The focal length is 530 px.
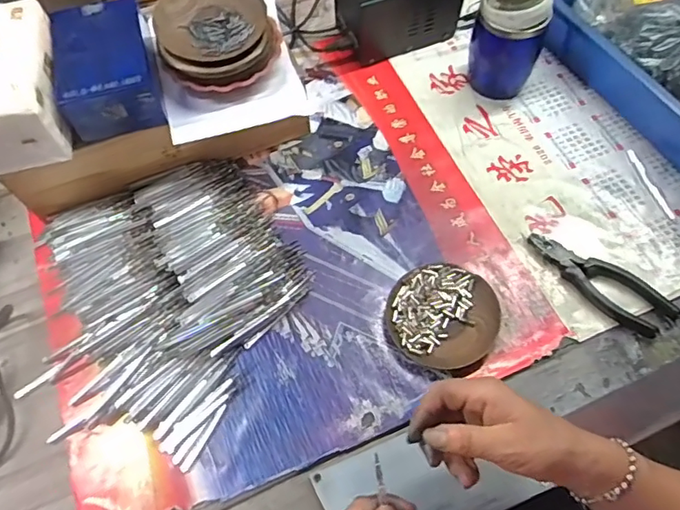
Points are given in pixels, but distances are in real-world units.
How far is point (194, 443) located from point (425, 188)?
1.247ft

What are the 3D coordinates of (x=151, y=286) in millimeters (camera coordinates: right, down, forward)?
(-197, 33, 562)

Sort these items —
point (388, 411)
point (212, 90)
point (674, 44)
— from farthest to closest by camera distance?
point (674, 44) → point (212, 90) → point (388, 411)

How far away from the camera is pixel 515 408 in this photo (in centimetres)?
38.9

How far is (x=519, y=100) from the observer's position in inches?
27.55

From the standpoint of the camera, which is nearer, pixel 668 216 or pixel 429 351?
pixel 429 351

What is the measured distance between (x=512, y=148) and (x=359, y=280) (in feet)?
0.876

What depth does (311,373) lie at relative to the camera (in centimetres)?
54.3

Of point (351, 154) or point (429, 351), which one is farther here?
point (351, 154)

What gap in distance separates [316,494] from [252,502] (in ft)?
0.196

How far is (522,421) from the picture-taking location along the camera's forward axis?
0.383 m

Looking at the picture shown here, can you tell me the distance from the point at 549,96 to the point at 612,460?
486 millimetres

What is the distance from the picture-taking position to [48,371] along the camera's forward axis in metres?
0.553

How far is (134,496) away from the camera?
491 mm

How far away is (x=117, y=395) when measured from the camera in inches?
20.66

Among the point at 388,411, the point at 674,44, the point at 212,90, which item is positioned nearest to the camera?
the point at 388,411

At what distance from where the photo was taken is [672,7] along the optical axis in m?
0.651

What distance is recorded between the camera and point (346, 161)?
0.669 meters

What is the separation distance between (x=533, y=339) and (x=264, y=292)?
0.286 meters

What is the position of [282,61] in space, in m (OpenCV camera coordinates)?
(-0.065, -0.219, 0.605)

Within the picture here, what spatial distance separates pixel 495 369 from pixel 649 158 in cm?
35.0

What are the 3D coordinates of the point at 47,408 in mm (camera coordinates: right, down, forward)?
(-288, 152, 536)

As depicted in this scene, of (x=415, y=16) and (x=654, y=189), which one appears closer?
(x=654, y=189)
